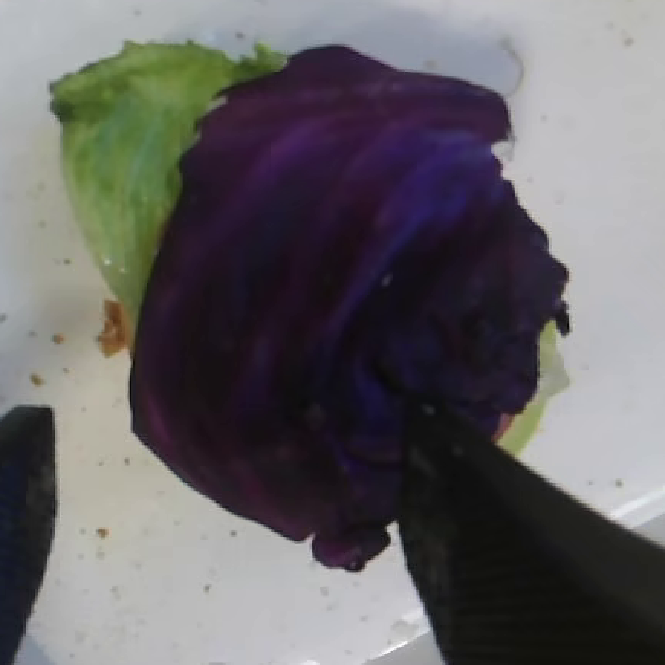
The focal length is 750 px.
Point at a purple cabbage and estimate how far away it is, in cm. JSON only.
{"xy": [344, 297], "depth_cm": 12.9}
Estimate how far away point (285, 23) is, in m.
0.159
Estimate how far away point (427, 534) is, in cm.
10.8
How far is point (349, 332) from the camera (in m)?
0.129
